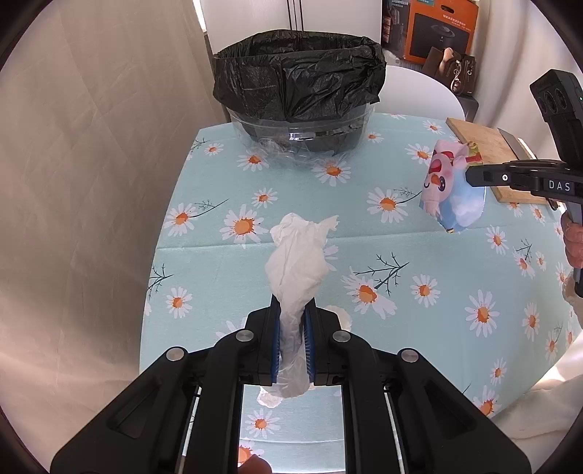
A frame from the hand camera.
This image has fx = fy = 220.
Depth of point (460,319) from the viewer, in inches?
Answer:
8.0in
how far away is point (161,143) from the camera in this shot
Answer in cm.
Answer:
59.1cm
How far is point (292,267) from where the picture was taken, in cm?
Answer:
10.9cm
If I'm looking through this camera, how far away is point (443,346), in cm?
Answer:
19.2cm
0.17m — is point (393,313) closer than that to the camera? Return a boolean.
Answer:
False
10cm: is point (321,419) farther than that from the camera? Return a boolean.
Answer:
True
